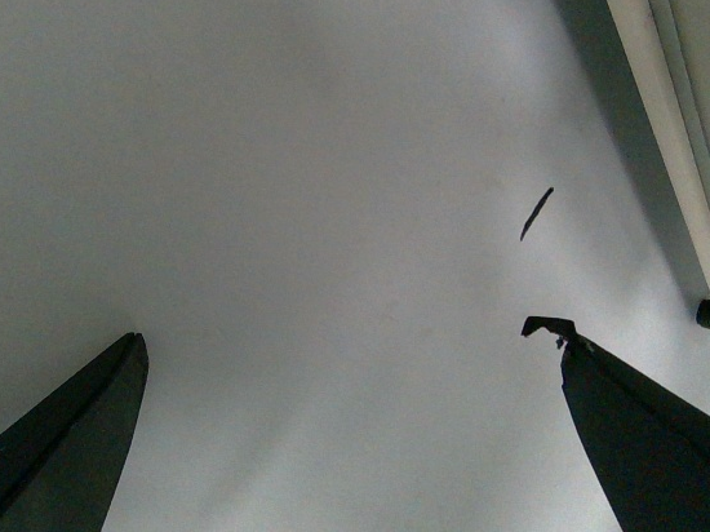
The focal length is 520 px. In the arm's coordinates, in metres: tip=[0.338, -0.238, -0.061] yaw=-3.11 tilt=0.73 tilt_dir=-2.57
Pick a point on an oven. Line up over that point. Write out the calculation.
Oven: at (659, 81)
Spot straight below the gripper: (279, 309)
Offset right in the image: about 0.097 m
Offset up in the image: about 0.056 m
Image right, in the arm's axes = (cos(yaw), sin(yaw)) = (cos(-3.11), sin(-3.11)) = (-1.000, -0.032)
Image up, in the arm's axes = (-sin(yaw), cos(yaw)) = (0.032, -1.000)
Move = offset right * image right + offset up * image up = 0.097 * (-1.000, -0.032) + 0.056 * (0.032, -1.000) = (-0.095, -0.059) m
Goal = tip + move = (0.338, -0.238) + (-0.095, -0.059) = (0.243, -0.297) m
Length of the move = sqrt((-0.095)^2 + (-0.059)^2) = 0.112 m
Already lined up (within 0.02 m)? 0.112 >= 0.02, so no
